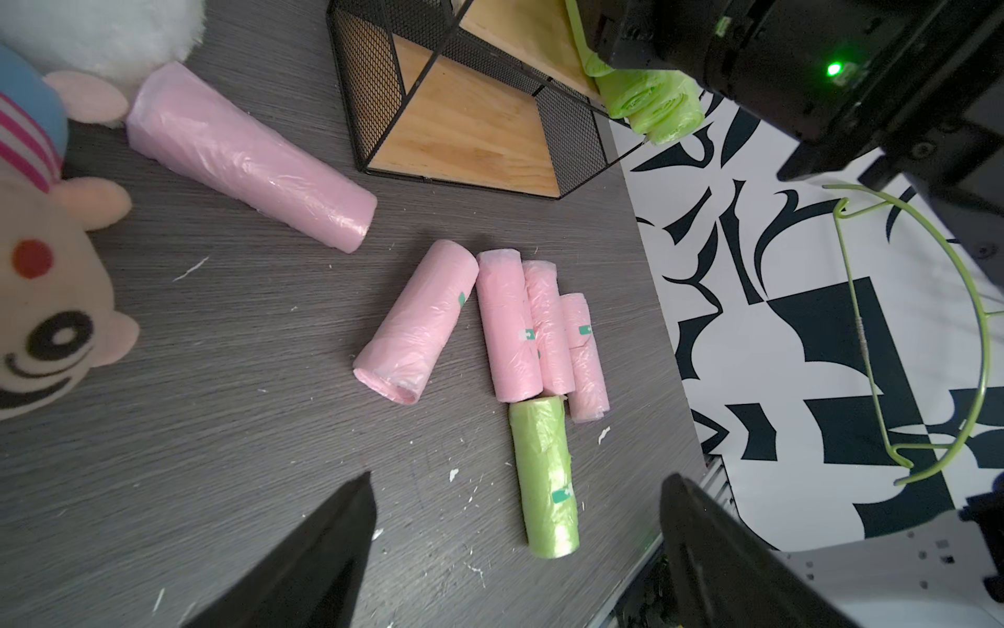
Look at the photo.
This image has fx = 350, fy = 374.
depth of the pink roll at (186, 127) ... 20.5 cm
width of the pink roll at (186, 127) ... 5.0 cm
